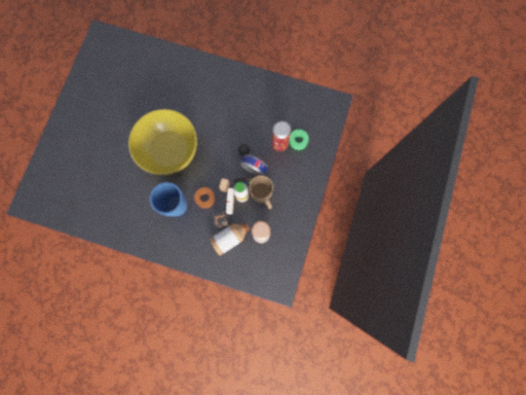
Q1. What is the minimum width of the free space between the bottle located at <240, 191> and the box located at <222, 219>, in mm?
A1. 63 mm

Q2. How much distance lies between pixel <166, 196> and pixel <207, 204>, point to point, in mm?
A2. 128 mm

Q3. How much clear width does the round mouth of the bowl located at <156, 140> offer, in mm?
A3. 207 mm

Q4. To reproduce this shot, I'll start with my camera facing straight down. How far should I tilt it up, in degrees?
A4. 10°

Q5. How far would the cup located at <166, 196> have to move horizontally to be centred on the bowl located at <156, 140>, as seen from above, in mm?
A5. 196 mm

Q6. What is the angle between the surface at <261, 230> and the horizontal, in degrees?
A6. 0°

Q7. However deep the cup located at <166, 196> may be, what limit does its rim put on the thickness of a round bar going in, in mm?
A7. 84 mm

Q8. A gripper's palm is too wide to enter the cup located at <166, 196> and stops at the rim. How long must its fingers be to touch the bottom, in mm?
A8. 132 mm

